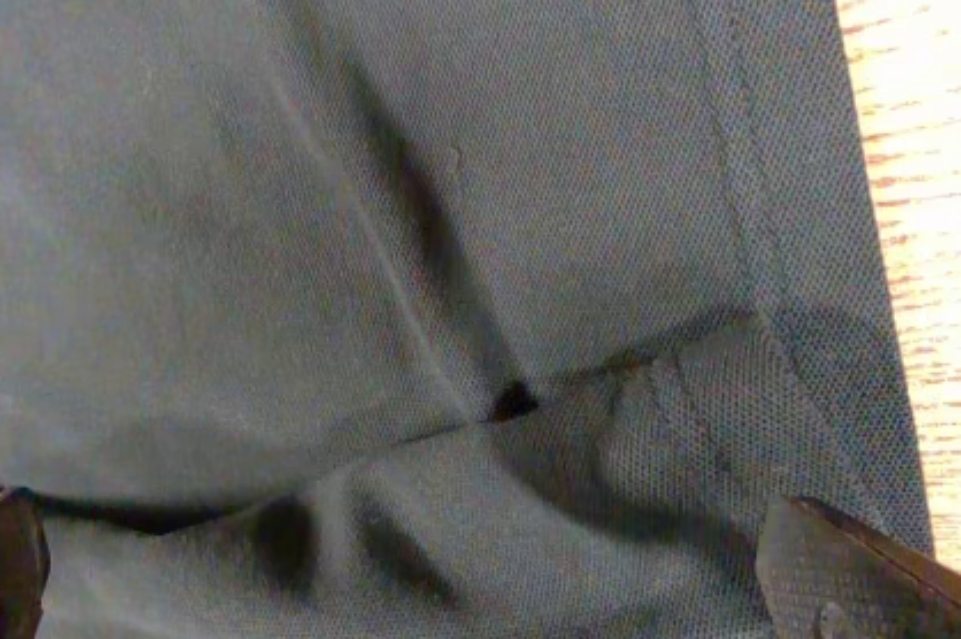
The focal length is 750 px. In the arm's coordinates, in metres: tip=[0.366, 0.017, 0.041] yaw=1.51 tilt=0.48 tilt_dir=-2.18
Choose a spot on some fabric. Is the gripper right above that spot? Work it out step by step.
Fabric: pixel (281, 214)
Going straight down, the gripper lands at: (531, 395)
Gap right in the picture ~ -0.056 m
Gap up in the picture ~ 0.031 m
Picture right, in the arm's axes = (cos(yaw), sin(yaw)) = (cos(1.51), sin(1.51)) = (0.061, 0.998)
Picture up, in the arm's axes = (-sin(yaw), cos(yaw)) = (-0.998, 0.061)
Move = gap right * picture right + gap up * picture up = -0.056 * (0.061, 0.998) + 0.031 * (-0.998, 0.061) = (-0.034, -0.054) m
Target = tip + move = (0.366, 0.017) + (-0.034, -0.054) = (0.332, -0.037) m
Distance to move = sqrt((-0.034)**2 + (-0.054)**2) = 0.064 m
Lined up (within 0.02 m)? 0.064 >= 0.02, so no
